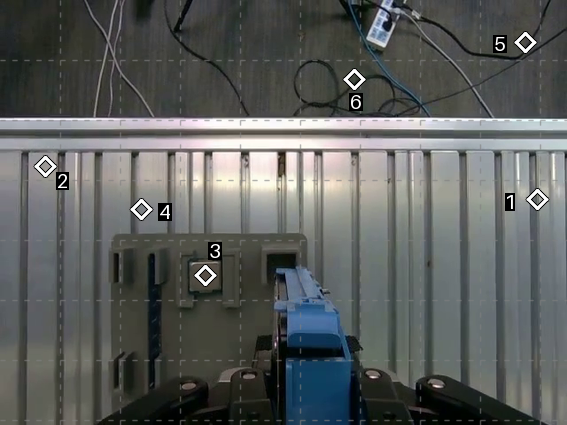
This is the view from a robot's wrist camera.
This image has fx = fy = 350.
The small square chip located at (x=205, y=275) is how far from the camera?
Seen from the camera, the small square chip located at (x=205, y=275) lies at a depth of 362 mm.

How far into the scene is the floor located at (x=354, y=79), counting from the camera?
Looking through the camera, the floor located at (x=354, y=79) is about 1241 mm away.

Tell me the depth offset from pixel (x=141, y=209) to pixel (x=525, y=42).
Depth-wise, pixel (x=525, y=42) exceeds pixel (x=141, y=209) by 884 mm.

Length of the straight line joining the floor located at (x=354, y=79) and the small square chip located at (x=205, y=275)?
A straight line from the floor located at (x=354, y=79) to the small square chip located at (x=205, y=275) would be 1088 mm long.

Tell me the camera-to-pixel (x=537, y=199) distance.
In this image, the depth of pixel (x=537, y=199) is roughly 386 mm.

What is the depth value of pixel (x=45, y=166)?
Looking through the camera, pixel (x=45, y=166) is about 379 mm away.

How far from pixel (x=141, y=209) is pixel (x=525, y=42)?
Pixel (x=525, y=42) and pixel (x=141, y=209) are 1501 mm apart.

